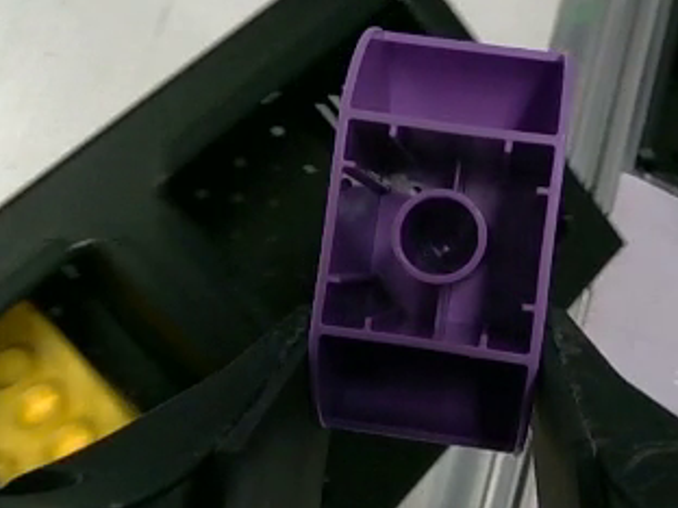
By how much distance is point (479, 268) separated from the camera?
0.13m

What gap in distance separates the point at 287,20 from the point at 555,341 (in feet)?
0.36

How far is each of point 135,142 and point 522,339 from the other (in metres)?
0.10

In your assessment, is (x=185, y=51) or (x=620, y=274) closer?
(x=185, y=51)

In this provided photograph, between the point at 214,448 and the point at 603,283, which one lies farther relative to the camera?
the point at 603,283

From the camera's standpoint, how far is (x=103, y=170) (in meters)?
0.18

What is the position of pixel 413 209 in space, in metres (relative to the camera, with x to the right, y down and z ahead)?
(0.011, -0.007, 0.128)

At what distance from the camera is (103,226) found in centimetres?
18.1

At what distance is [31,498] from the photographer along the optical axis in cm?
6.8

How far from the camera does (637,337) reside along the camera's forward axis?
1.235 feet

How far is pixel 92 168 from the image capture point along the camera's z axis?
0.593ft

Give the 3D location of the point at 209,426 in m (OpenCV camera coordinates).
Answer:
(-0.013, 0.018, 0.094)

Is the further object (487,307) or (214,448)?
(487,307)

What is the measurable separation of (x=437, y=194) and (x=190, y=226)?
0.251ft

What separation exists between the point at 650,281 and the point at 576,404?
12.19 inches

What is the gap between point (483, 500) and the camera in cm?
35.1

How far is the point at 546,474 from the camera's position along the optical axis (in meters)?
0.11

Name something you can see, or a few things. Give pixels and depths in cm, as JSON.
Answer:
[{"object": "yellow lego", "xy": [24, 391], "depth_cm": 23.1}, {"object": "black box", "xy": [155, 116], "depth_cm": 18.6}, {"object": "purple lego", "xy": [440, 242], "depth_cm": 13.4}]
